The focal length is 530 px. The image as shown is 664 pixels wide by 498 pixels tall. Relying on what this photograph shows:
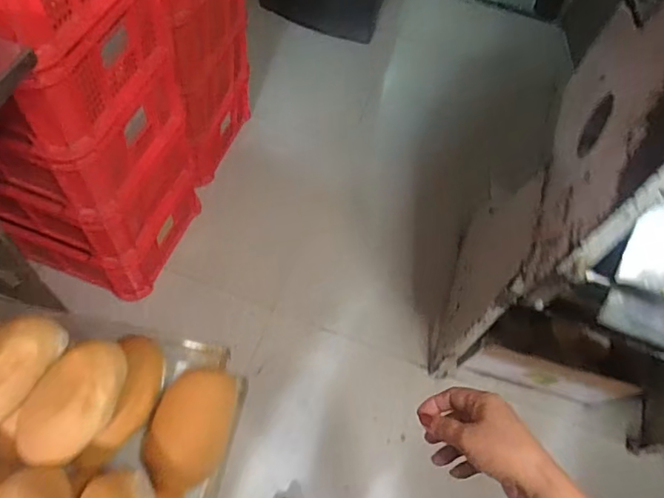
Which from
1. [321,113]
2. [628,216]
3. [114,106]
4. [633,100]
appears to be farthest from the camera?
[321,113]

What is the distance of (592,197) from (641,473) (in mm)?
936

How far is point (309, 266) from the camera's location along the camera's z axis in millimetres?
1366

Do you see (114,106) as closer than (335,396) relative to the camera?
Yes

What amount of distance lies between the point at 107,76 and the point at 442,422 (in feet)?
2.488

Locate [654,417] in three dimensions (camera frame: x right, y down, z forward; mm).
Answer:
(722, 378, 1183)

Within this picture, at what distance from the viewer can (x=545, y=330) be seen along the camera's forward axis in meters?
1.222

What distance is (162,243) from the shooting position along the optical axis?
1.287 metres

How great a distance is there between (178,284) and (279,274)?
0.832 ft

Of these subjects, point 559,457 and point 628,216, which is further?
point 559,457

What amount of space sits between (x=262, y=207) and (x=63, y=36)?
0.783 m

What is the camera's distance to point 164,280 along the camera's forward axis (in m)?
1.321

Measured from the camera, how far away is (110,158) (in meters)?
0.936

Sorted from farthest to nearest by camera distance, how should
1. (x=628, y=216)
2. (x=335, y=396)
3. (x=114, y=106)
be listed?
(x=335, y=396) > (x=114, y=106) > (x=628, y=216)

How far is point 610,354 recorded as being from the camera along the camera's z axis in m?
1.180

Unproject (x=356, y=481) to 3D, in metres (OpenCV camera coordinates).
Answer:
(0.053, 0.503, 1.138)

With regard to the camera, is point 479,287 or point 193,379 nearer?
point 193,379

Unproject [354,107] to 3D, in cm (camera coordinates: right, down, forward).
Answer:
(7.3, -46.0, 170.4)

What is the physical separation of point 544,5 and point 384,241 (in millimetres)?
1352

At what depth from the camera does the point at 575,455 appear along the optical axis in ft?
4.101

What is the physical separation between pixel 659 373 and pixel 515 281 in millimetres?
527

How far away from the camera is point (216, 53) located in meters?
1.228

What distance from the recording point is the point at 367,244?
139.0 centimetres
